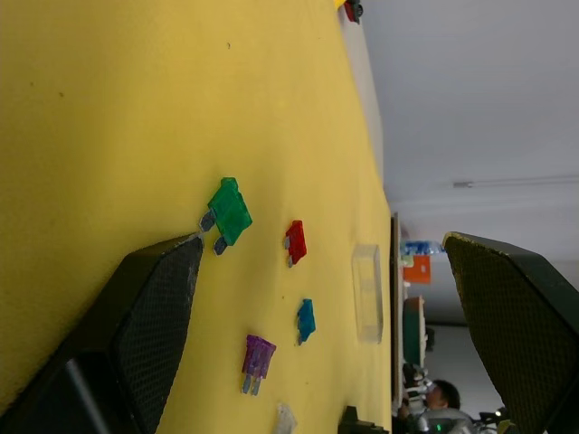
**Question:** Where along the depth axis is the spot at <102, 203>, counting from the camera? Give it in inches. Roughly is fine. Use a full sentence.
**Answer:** The range from the camera to the spot at <102, 203> is 3 in.

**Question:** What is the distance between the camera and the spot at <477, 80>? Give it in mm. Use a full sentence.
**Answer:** Along the camera's viewing axis, the spot at <477, 80> is 842 mm out.

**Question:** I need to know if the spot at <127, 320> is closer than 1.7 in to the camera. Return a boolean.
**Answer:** False

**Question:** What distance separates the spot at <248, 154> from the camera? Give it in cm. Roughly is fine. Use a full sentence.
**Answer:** In camera coordinates, the spot at <248, 154> has a depth of 13 cm.

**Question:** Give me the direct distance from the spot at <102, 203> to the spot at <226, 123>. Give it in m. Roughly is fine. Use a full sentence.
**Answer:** The spot at <226, 123> lies at a distance from the spot at <102, 203> of about 0.06 m.

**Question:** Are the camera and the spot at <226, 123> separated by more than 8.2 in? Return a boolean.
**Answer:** False

